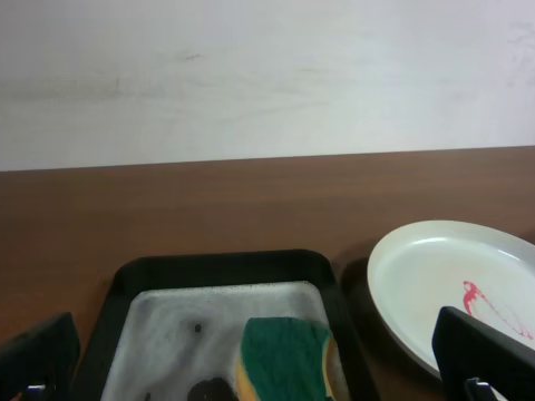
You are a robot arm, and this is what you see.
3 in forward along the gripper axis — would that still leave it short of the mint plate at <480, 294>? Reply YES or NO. YES
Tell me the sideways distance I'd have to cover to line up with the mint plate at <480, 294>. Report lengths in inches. right 7.9 in
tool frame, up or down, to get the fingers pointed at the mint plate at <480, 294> down
